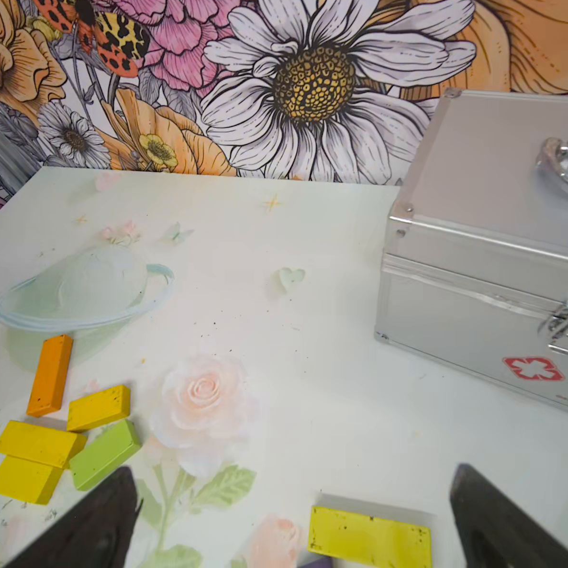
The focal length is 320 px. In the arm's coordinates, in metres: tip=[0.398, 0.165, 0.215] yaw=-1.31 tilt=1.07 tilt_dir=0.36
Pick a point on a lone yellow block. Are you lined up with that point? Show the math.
Lone yellow block: pixel (371, 535)
Going straight down, the gripper lands at: (337, 508)
Error right in the picture ≈ 0.025 m
Error up in the picture ≈ -0.016 m
Picture right, in the arm's axes = (cos(yaw), sin(yaw)) = (cos(-1.31), sin(-1.31)) = (0.258, -0.966)
Picture up, in the arm's axes = (-sin(yaw), cos(yaw)) = (0.966, 0.258)
Move = error right × picture right + error up × picture up = 0.025 × (0.258, -0.966) + (-0.016) × (0.966, 0.258) = (-0.009, -0.028) m
Target = tip + move = (0.398, 0.165) + (-0.009, -0.028) = (0.389, 0.137) m
Distance to move = √((-0.009)² + (-0.028)²) = 0.029 m
Lined up (within 0.02 m)? 0.029 ≥ 0.02, so no
